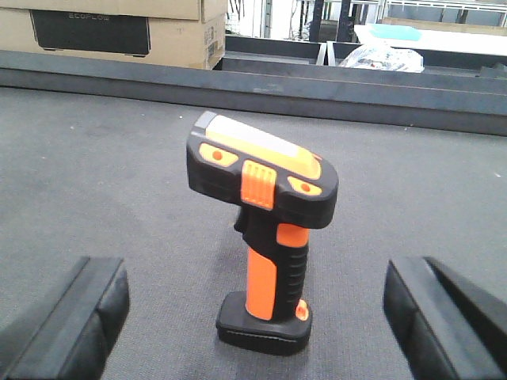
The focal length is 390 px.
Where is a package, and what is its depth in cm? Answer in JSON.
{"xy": [374, 57], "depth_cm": 146.9}
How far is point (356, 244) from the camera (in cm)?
45.4
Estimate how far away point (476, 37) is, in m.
2.12
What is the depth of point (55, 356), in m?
0.07
